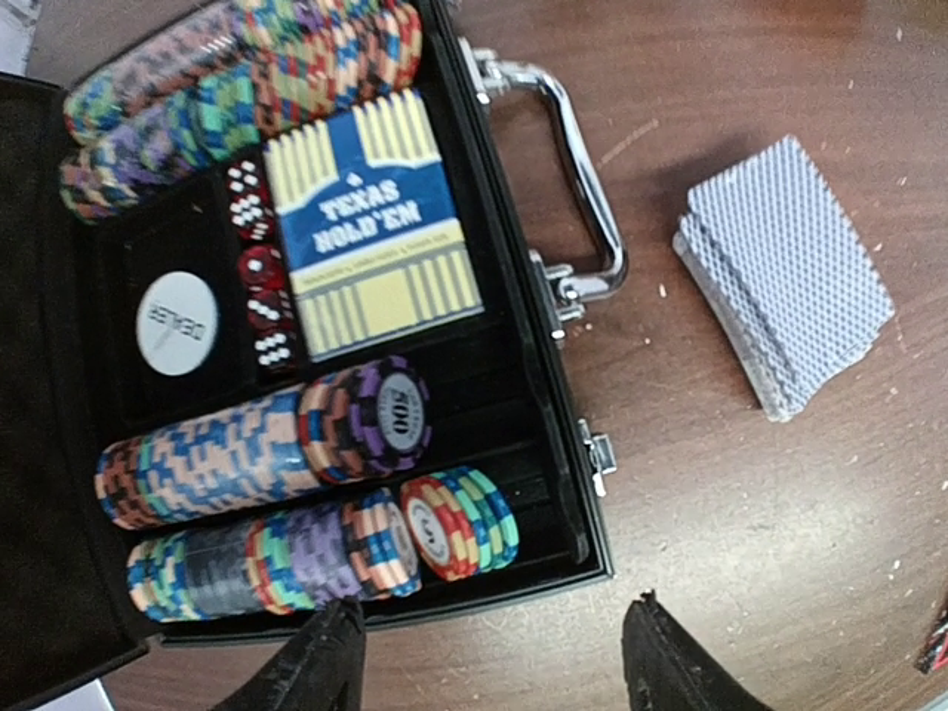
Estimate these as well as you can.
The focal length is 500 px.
Operator: Tell me whether the white dealer disc located at 175,325 is left or right of the end effector.
A) right
B) left
Robot: B
Operator: How far does the arm still need to advance before the fingertips are even with the white dealer disc located at 175,325?
A) 3.2 inches
B) 6.8 inches
C) 4.7 inches
Robot: C
Operator: What is the forward (approach-axis) distance from the jaw tips to the case handle located at 495,74?
A) 7.9 inches
B) 5.5 inches
Robot: B
Operator: To point directly at the white dealer disc located at 175,325, which way does the arm need to shift in the wrist camera view, upward or downward?
A) up
B) down
Robot: A
Operator: To point directly at the case handle located at 495,74, which way does the arm need to shift in the wrist camera view, upward or downward?
A) down
B) up
Robot: B
